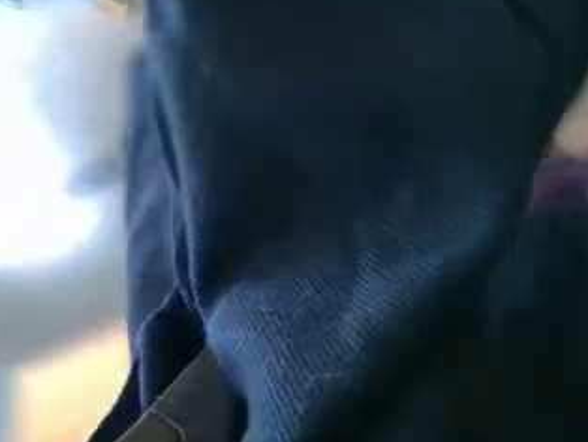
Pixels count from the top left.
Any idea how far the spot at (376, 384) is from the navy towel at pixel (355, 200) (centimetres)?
2.8
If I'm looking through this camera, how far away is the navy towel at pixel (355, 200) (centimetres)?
8.8
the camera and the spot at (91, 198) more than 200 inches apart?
No
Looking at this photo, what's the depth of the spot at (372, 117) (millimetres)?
94
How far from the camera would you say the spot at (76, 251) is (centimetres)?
172.2
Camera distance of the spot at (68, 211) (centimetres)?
187.2
